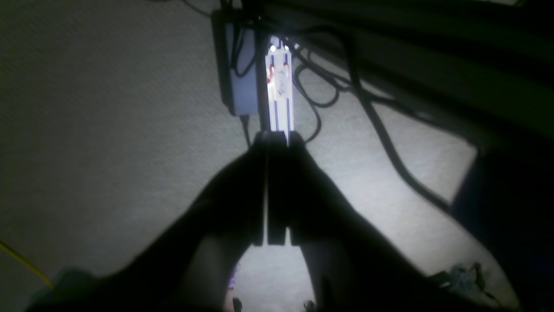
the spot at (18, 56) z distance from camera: 525 mm
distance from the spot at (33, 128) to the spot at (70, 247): 387 mm
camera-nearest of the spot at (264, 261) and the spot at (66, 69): the spot at (66, 69)
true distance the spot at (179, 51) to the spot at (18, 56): 311 mm
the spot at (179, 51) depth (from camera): 589 mm
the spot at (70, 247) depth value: 775 mm
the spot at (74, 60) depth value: 550 mm
